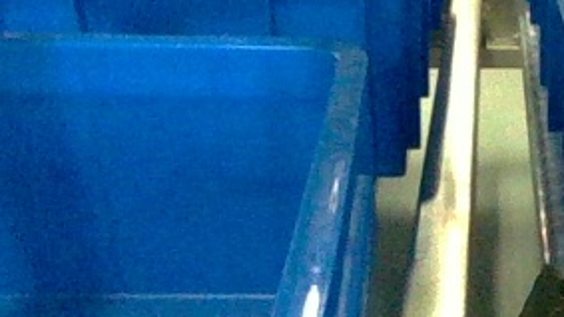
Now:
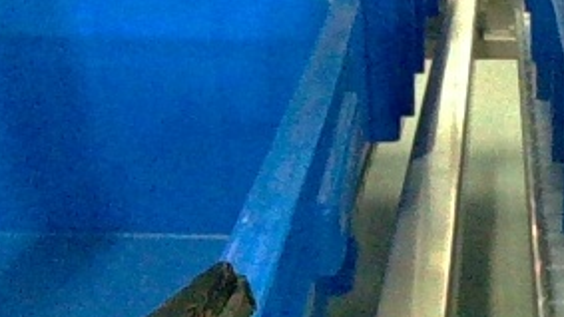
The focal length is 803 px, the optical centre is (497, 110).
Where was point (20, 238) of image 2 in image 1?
[8, 301]
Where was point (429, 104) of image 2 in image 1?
[435, 136]
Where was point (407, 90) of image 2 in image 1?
[413, 121]
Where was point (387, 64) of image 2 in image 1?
[393, 99]
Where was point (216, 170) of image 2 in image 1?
[215, 231]
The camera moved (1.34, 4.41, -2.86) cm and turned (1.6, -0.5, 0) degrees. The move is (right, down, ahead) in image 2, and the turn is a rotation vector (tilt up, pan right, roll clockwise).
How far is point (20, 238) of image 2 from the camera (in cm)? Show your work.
Same point in image 1: (8, 301)
Lens distortion: small
Corrected for the turn = (8, 301) rotated by (-1.6, 0.5, 0) degrees = (14, 324)
Parallax in y = 324 − 238 = 86 px
Pixels from centre = 324 − 110 = 214 px
Depth = (focal length × move down − pixels from centre × move ahead) ÷ parallax = (803 × 4.41 − 214 × (-2.86)) ÷ 86 = (3541.23 − (-612.04)) ÷ 86 = 4153.27 ÷ 86 = 48.3 cm
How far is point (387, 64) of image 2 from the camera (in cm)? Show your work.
Same point in image 1: (393, 99)
Lens distortion: small
Corrected for the turn = (393, 99) rotated by (-1.6, 0.5, 0) degrees = (400, 121)
Parallax in y = 121 − 64 = 57 px
Pixels from centre = 121 − 110 = 11 px
Depth = (focal length × move down − pixels from centre × move ahead) ÷ parallax = (803 × 4.41 − 11 × (-2.86)) ÷ 57 = (3541.23 − (-31.46)) ÷ 57 = 3572.69 ÷ 57 = 62.7 cm
